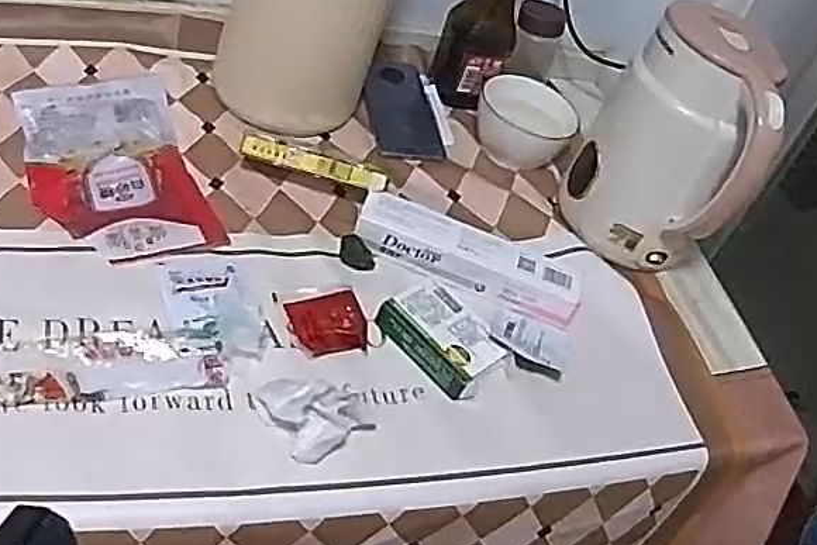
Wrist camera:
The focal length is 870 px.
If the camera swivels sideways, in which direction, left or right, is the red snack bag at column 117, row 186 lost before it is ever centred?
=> right
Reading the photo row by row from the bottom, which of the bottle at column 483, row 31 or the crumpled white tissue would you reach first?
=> the crumpled white tissue
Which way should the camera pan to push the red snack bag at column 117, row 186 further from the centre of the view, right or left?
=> right
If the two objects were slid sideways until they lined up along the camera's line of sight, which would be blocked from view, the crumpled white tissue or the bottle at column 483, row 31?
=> the bottle
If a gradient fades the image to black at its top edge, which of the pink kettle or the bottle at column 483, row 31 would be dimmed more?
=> the bottle
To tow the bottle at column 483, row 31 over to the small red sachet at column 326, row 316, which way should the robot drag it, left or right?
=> left
